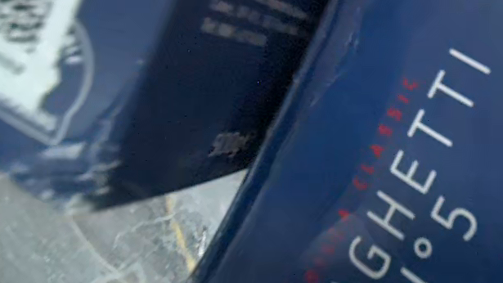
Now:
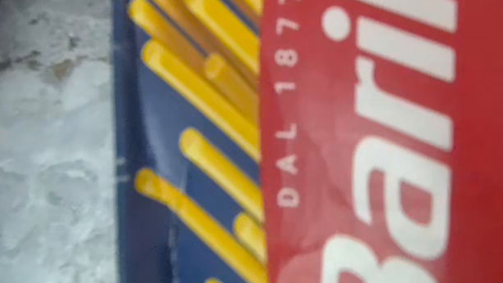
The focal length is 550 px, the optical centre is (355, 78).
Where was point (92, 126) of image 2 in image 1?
out of view
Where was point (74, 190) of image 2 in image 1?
out of view
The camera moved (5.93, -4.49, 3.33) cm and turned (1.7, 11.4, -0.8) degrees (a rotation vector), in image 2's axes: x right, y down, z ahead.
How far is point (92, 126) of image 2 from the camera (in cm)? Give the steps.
Same point in image 1: out of view, so can't triangulate
Depth by eye: about 10.7 cm
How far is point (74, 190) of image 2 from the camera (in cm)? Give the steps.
Same point in image 1: out of view, so can't triangulate
Depth by eye: about 10.7 cm
